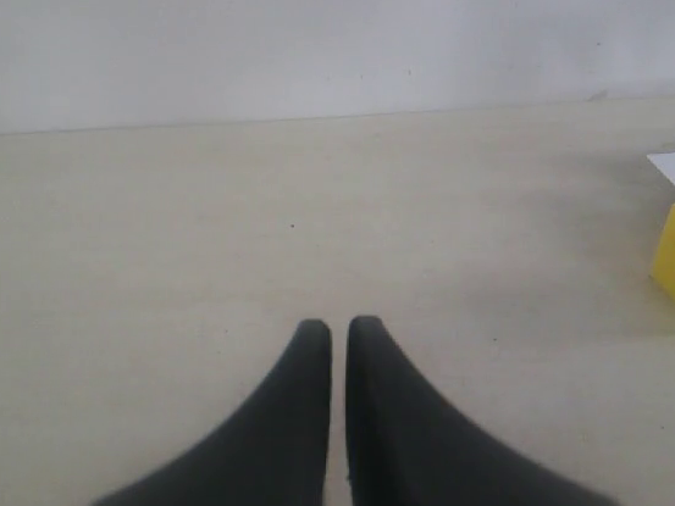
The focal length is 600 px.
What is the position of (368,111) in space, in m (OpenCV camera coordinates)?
(0.035, -0.162, 0.678)

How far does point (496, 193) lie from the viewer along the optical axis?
0.528 m

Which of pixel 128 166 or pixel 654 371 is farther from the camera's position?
pixel 128 166

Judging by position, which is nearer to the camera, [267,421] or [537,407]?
[267,421]

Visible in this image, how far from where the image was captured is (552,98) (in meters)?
0.695

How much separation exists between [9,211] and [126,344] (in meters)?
0.217

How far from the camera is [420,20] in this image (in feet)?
2.037

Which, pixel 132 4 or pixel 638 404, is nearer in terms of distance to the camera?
pixel 638 404

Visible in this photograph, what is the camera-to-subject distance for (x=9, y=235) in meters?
0.479

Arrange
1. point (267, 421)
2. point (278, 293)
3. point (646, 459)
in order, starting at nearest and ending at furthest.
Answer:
point (267, 421)
point (646, 459)
point (278, 293)

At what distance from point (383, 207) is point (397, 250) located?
62 millimetres

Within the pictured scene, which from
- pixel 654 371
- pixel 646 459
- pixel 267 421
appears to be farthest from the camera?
pixel 654 371

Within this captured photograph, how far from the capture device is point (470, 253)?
45.4 centimetres

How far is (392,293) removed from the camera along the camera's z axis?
16.38 inches

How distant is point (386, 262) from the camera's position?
1.460 ft

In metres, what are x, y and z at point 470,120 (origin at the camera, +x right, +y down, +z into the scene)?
(0.148, -0.148, 0.662)

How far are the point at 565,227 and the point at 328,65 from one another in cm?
30.9

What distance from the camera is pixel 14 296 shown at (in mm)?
418

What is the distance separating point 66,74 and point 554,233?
49.8 centimetres

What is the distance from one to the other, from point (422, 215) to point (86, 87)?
38.4cm

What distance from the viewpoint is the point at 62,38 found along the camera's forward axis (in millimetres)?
589

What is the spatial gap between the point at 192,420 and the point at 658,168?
1.386 ft

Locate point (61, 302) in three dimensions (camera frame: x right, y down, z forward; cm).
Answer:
(-18.6, 3.3, 41.2)
